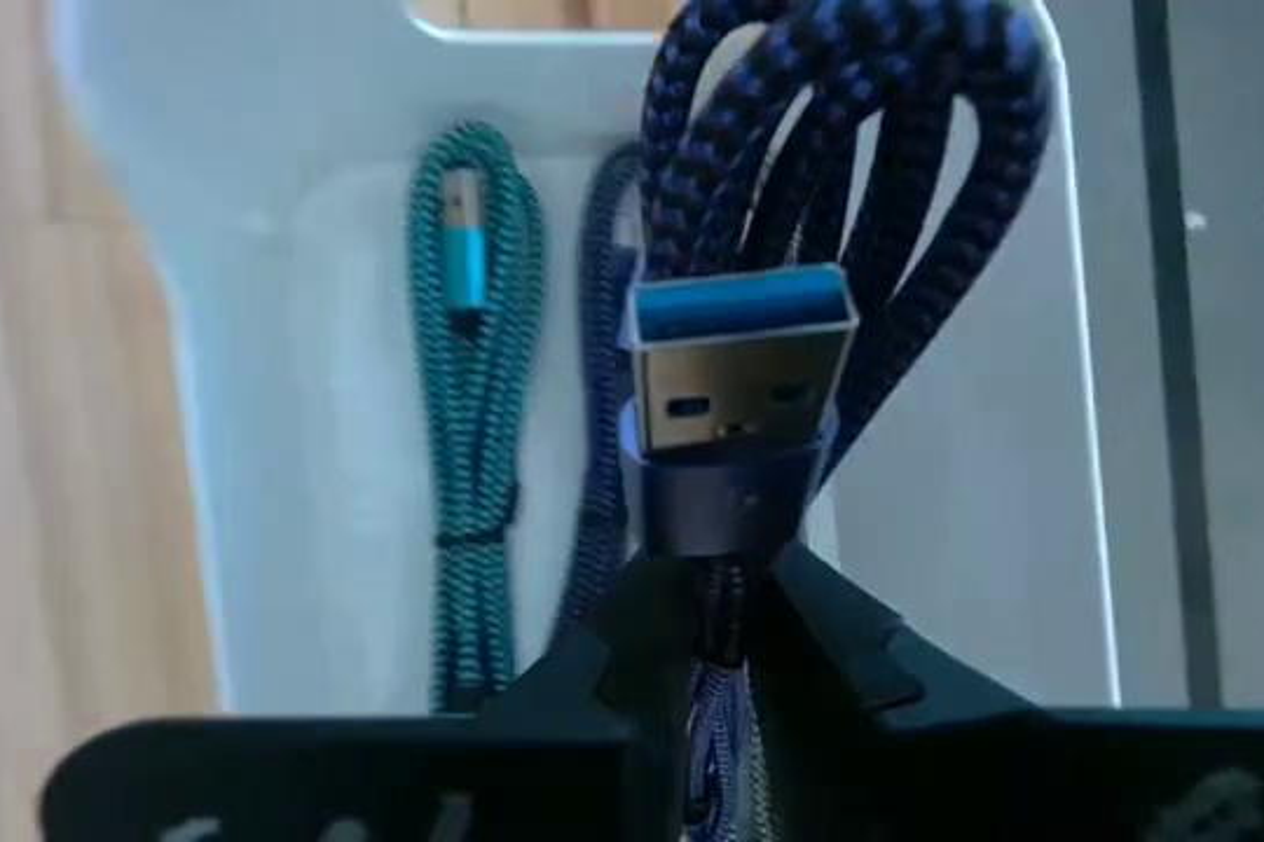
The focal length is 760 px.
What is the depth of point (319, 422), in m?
0.163
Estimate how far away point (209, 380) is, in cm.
15.9
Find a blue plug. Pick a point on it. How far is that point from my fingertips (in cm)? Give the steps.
Where the fingertips would meet: at (722, 555), depth ≈ 10.9 cm
Blue plug: at (745, 352), depth ≈ 6.2 cm
Forward = object depth - fingertip depth = 6.2 - 10.9 = -4.7 cm
Right of the fingertips ≈ -0.3 cm
Down from the fingertips ≈ -2.5 cm
Total distance = √(forward² + right² + down²) = √((-4.7)² + (-0.3)² + (-2.5)²) = 5.3 cm
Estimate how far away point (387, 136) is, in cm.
16.0
